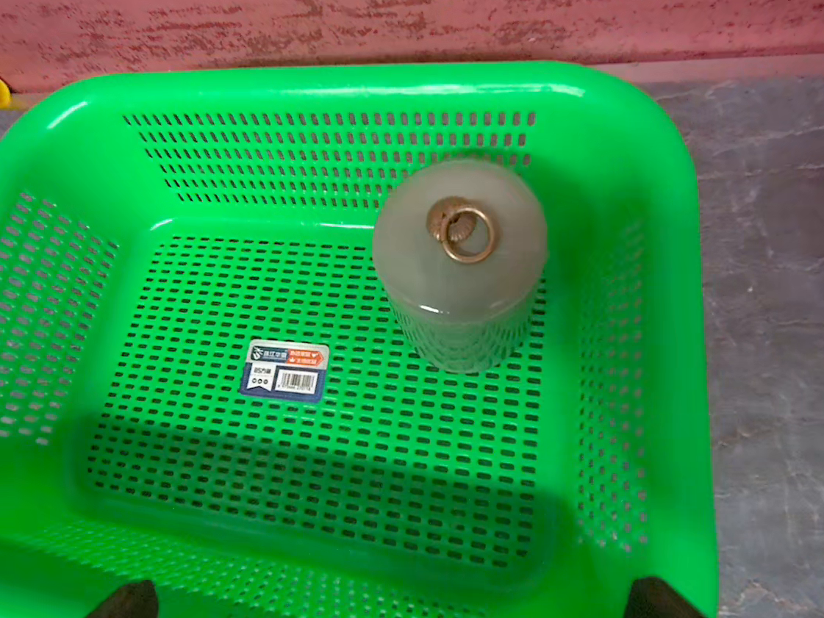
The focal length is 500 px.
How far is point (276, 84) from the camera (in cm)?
26.7
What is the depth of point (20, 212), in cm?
29.5
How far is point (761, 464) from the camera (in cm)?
25.2
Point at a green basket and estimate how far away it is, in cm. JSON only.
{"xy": [393, 548], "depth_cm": 26.8}
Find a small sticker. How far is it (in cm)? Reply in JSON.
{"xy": [285, 367], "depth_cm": 31.3}
